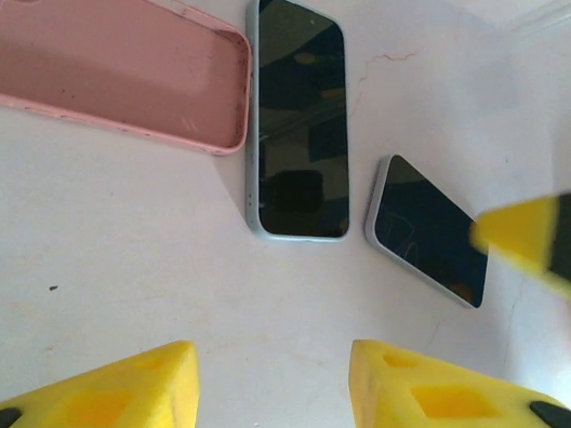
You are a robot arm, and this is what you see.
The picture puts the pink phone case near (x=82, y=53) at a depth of 19.1 cm.
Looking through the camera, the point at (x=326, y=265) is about 26.9 cm away.
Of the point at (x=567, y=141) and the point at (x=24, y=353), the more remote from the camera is the point at (x=567, y=141).
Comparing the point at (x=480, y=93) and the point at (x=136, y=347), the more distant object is the point at (x=480, y=93).
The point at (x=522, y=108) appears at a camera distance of 47.2 cm.
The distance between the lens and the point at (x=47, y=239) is 17.5 cm.
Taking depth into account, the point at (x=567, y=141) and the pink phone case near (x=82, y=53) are 56.6 cm apart.
